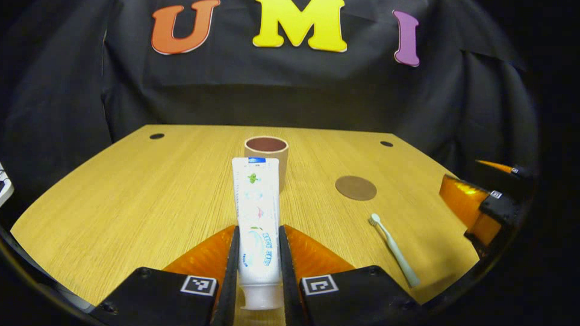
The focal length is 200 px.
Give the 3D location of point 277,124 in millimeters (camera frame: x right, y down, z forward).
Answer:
(-45, -161, 700)

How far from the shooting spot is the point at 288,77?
61.0cm

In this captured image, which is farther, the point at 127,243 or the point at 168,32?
the point at 168,32

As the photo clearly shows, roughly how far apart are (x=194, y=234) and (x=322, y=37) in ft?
2.45

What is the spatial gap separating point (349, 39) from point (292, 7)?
24.9cm

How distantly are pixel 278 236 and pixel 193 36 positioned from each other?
76.5 centimetres

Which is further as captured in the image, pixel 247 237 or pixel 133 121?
pixel 133 121

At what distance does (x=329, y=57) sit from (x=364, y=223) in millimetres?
606

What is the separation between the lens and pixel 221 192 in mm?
372

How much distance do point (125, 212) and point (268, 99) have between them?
58.7cm

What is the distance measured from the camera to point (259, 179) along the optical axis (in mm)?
126

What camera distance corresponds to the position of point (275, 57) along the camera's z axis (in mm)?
573

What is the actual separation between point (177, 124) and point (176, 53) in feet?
1.07

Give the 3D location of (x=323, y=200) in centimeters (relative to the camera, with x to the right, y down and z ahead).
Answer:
(6.8, 8.6, 37.8)

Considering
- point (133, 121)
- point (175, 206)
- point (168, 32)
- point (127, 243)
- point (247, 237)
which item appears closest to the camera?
point (247, 237)

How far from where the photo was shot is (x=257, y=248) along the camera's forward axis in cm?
11.4

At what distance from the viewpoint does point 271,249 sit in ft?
0.38

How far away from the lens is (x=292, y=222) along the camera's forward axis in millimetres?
318

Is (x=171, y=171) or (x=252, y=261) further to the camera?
(x=171, y=171)

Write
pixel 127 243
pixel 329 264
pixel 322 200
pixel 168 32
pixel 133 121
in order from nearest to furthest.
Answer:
pixel 329 264 → pixel 127 243 → pixel 322 200 → pixel 168 32 → pixel 133 121

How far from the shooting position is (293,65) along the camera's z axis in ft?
1.94

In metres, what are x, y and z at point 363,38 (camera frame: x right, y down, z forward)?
(0.303, -0.514, 0.543)

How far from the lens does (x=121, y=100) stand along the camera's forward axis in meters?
0.53
